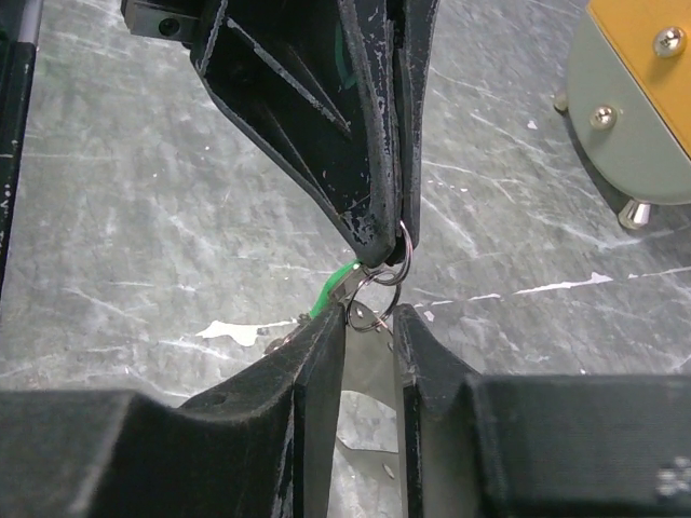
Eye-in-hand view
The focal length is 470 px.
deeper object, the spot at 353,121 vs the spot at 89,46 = spot at 89,46
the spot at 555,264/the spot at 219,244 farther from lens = spot at 555,264
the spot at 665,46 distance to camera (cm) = 32.8
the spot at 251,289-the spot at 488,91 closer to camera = spot at 251,289
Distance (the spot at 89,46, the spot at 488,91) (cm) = 36.5
